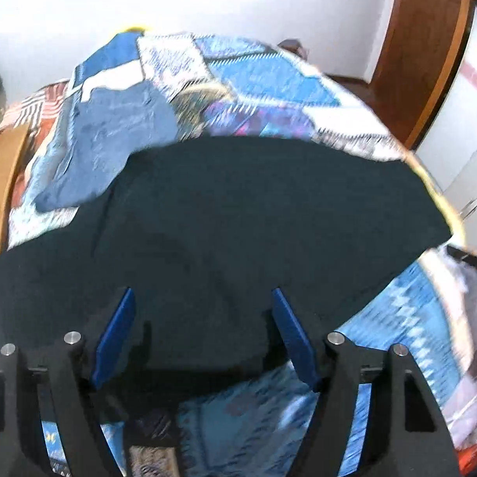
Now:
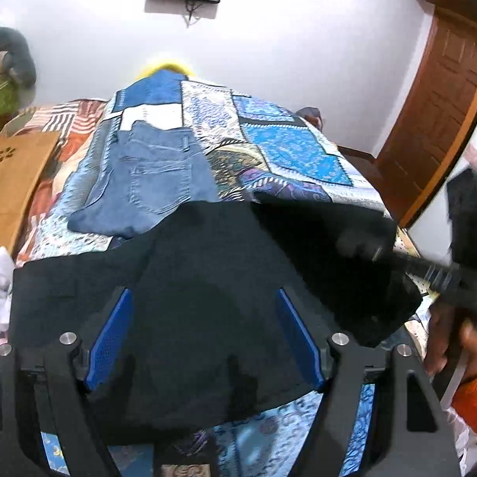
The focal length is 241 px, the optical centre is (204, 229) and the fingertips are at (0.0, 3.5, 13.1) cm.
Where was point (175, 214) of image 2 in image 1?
[127, 168]
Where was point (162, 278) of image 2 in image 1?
[119, 241]
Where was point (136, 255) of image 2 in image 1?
[92, 221]
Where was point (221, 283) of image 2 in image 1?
[185, 237]
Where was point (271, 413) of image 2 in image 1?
[240, 388]
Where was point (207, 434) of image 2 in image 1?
[170, 413]
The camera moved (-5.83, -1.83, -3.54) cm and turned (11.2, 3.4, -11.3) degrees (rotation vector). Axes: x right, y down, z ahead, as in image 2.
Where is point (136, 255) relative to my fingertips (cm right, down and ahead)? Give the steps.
Match in image 1: (92, 221)
Lens distortion: too large to triangulate
Estimated depth ≈ 26.2 cm
Right of the camera ≈ -7.6 cm
Down from the camera ≈ 2.9 cm
Offset = (right, down, depth) − fingertips = (-7.6, 2.9, 26.2) − (0.0, 3.5, 13.1) = (-7.6, -0.6, 13.1) cm
Between the fingers? no
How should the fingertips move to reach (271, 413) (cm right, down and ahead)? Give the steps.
Match in image 1: (240, 388)
Lens distortion: too large to triangulate
Estimated depth ≈ 14.2 cm
Right of the camera ≈ 5.2 cm
Down from the camera ≈ 14.4 cm
Offset = (right, down, depth) − fingertips = (5.2, 14.4, 14.2) − (0.0, 3.5, 13.1) = (5.2, 10.9, 1.1) cm
Between the fingers? no
